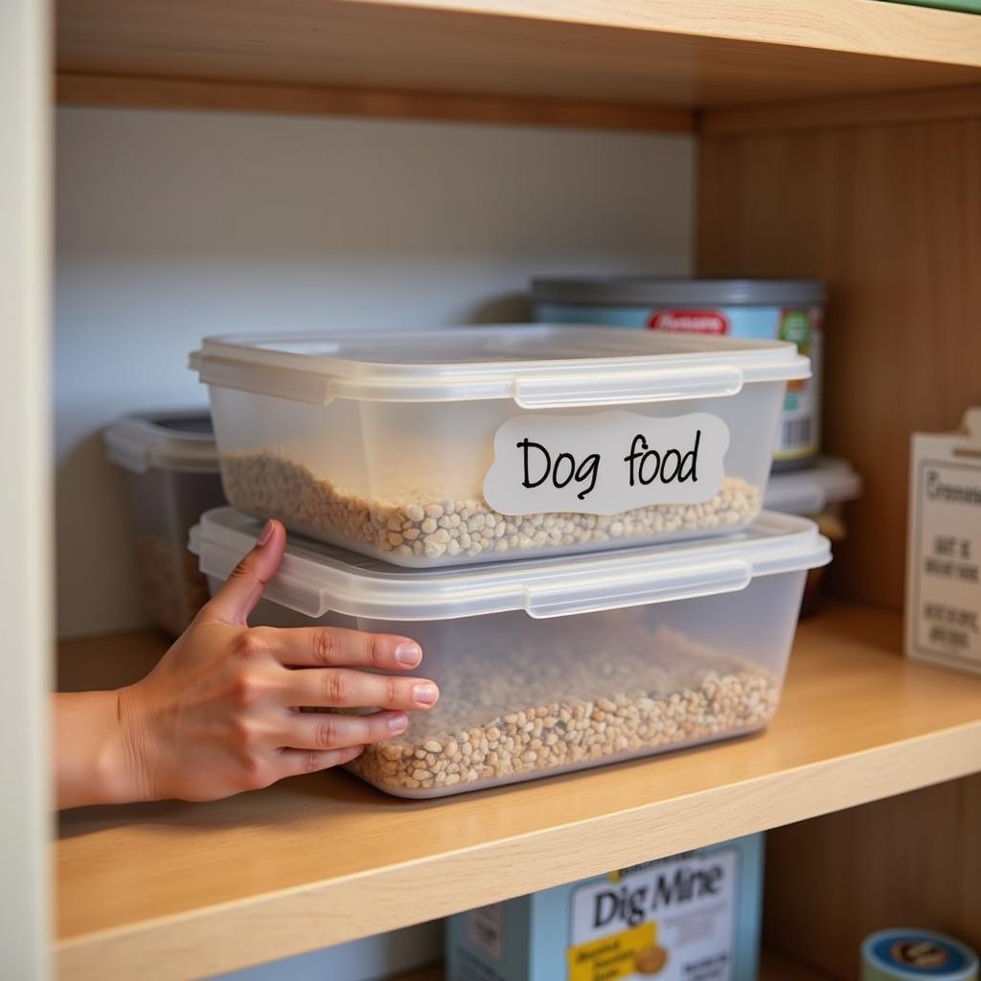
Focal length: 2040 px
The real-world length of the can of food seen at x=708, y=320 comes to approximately 17.8 cm.
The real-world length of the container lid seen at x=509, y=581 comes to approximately 29.7 cm.
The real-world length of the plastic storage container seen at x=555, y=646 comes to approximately 28.0 cm.
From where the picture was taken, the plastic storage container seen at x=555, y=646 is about 98.2 cm away.
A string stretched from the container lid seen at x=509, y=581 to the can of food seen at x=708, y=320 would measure 31.4 cm.
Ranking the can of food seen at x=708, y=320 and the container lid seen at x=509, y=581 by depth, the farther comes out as the can of food.
